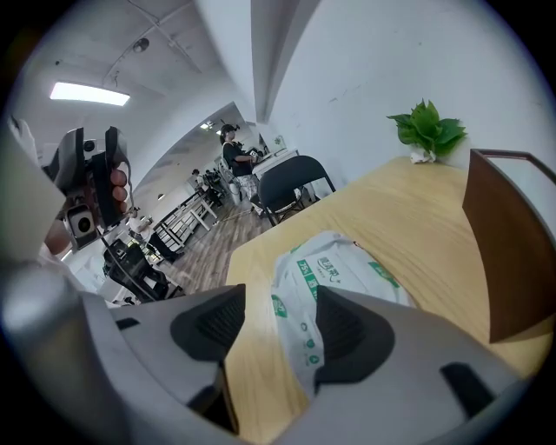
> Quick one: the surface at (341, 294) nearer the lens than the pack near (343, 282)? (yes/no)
yes
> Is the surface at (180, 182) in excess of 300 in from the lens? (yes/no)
no
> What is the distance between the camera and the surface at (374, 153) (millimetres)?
about 440 mm
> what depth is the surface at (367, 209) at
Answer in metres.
about 0.232 m
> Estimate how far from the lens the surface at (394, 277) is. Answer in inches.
about 4.8 in
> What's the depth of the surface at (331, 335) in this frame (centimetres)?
about 7.0 cm
